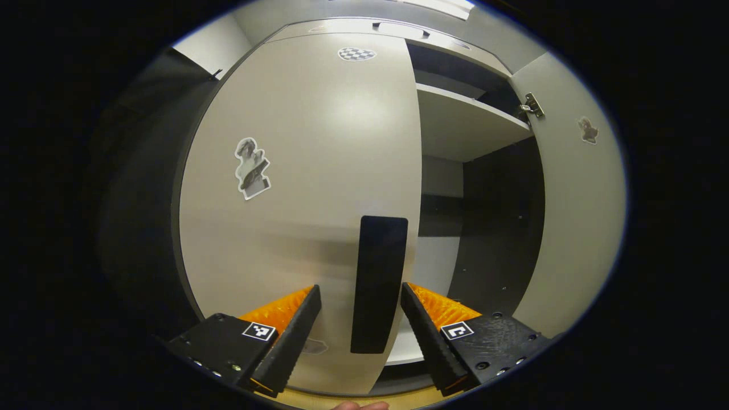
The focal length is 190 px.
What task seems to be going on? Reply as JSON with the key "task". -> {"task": "opening or closing a cabinet door"}
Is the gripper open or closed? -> It is open.
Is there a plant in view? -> No, there is no plant in view.
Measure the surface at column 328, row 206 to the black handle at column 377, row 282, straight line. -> 2.9 inches
